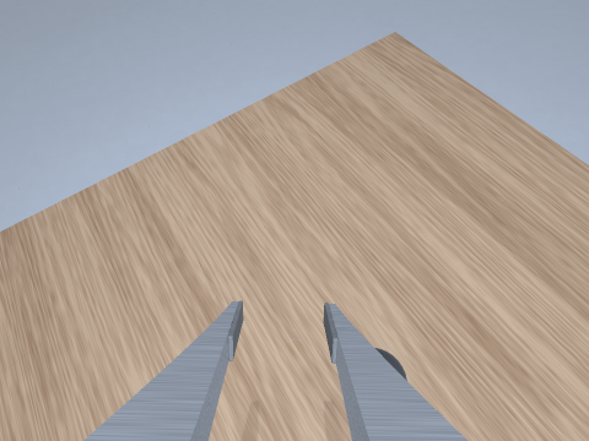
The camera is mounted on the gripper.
The planar move that aligns the end effector with the point at <220, 228> is 6.3 cm left and 0.4 cm up.
In the comparison of the point at <109, 312> and the point at <369, 70>, the gripper's nearest is the point at <109, 312>.
